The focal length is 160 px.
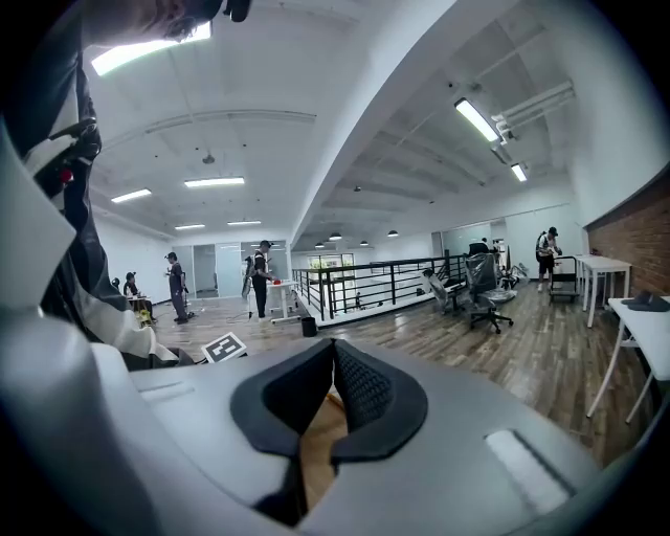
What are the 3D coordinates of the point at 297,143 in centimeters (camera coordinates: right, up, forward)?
(-73.3, 229.8, 264.4)

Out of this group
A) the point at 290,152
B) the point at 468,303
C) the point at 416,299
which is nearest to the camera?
the point at 468,303

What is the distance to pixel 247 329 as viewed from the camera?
2.514 metres

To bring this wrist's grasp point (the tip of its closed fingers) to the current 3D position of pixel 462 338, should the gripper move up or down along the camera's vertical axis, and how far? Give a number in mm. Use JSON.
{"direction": "down", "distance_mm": 908}

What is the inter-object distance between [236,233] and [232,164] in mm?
3015

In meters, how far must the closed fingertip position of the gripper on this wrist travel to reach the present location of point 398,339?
2.164

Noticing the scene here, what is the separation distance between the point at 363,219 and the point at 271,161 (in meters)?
3.578

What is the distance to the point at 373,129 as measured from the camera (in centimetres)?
104.0

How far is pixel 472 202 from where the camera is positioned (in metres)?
4.101

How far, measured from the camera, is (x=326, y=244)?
5.499 meters

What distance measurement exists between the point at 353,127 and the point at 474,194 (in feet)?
17.978

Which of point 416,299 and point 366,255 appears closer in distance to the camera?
point 416,299

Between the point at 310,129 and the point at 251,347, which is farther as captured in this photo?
the point at 310,129

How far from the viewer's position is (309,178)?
2688 mm

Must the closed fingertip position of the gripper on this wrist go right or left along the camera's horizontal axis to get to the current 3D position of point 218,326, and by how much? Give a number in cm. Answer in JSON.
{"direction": "left", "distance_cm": 232.3}

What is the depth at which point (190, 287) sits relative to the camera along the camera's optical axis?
4756mm

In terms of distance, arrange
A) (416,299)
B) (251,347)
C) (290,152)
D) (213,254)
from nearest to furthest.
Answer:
(251,347)
(290,152)
(416,299)
(213,254)

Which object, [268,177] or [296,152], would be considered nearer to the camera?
[296,152]

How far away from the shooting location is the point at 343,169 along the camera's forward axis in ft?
5.335

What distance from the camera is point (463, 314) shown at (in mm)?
2195

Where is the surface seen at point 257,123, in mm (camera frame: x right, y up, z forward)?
(-1319, 2329, 1991)

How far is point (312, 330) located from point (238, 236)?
16.307 feet

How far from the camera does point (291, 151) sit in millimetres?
2854

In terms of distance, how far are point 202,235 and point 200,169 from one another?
3241mm

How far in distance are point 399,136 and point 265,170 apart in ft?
10.127

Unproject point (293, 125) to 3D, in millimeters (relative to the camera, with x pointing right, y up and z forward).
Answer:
(-711, 2325, 2162)

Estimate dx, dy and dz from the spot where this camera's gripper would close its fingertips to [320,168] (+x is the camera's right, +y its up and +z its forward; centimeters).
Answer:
(-18.8, 131.3, 185.0)
